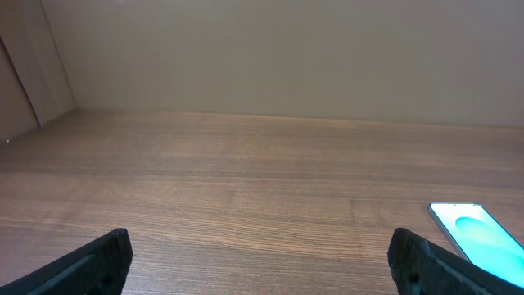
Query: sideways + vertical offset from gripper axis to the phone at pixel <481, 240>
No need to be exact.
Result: 25 cm right / 16 cm down
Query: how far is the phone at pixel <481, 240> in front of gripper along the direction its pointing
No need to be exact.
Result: 15 cm
